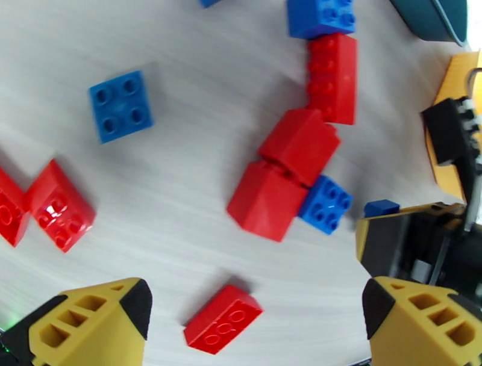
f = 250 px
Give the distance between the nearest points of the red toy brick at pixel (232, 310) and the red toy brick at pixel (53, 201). 4.2 inches
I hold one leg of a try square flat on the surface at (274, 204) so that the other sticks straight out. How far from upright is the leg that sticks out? 2 deg
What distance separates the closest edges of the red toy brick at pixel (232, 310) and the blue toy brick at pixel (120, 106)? 5.0 inches
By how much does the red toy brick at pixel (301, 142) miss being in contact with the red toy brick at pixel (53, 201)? 4.4 inches
